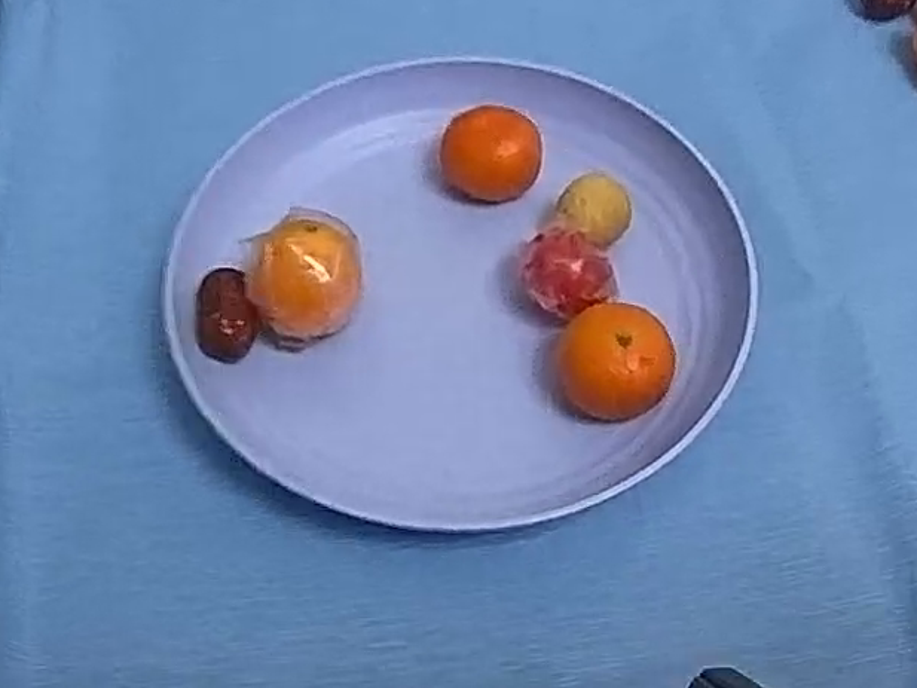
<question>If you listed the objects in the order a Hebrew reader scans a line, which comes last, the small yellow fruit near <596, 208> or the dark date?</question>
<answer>The dark date.</answer>
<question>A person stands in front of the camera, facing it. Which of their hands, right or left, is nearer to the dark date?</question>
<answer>Right.</answer>
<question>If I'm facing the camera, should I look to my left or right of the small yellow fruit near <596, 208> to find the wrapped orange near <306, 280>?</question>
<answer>Right.</answer>
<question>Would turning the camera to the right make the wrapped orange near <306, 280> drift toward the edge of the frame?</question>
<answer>Yes.</answer>
